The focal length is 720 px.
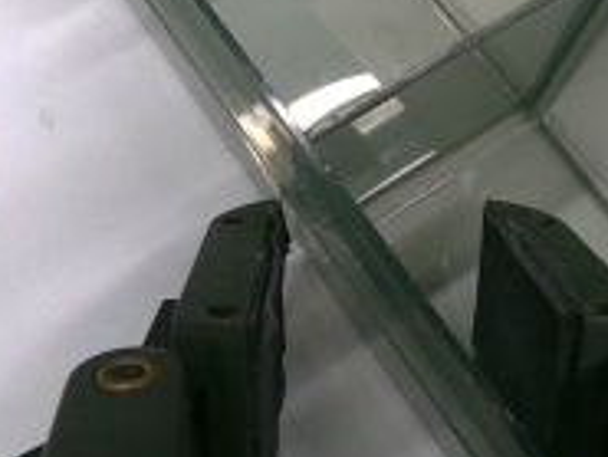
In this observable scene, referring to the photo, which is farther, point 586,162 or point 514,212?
point 586,162

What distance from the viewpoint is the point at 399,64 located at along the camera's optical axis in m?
0.125

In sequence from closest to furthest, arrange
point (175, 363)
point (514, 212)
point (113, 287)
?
point (175, 363) < point (514, 212) < point (113, 287)

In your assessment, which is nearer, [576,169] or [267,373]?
[267,373]

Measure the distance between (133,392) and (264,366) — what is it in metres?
0.018

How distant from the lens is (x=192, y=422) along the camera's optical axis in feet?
0.216

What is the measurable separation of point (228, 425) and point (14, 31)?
0.088 metres

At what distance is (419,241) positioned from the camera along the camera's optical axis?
0.114 metres

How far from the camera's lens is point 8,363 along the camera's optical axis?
0.108 metres

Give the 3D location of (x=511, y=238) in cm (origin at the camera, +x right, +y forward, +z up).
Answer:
(2.5, 8.5, -0.1)

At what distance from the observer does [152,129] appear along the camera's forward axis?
0.121 metres

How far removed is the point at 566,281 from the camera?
7.5cm

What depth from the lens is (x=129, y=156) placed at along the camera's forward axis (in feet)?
0.392

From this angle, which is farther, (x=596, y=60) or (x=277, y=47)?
(x=277, y=47)

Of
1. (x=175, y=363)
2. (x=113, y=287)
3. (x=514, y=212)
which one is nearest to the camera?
(x=175, y=363)

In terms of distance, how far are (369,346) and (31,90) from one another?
0.232 ft

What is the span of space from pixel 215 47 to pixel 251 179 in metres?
0.040

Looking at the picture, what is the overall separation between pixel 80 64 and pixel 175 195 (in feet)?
0.097

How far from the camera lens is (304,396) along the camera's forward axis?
107 millimetres

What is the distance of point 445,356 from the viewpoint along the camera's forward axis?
0.063 metres

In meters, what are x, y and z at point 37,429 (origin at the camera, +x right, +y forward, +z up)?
(-0.039, 0.105, -0.029)

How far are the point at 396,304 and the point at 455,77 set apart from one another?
0.108 feet

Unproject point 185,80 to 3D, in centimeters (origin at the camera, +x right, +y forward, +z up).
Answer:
(-2.0, 12.3, 2.5)
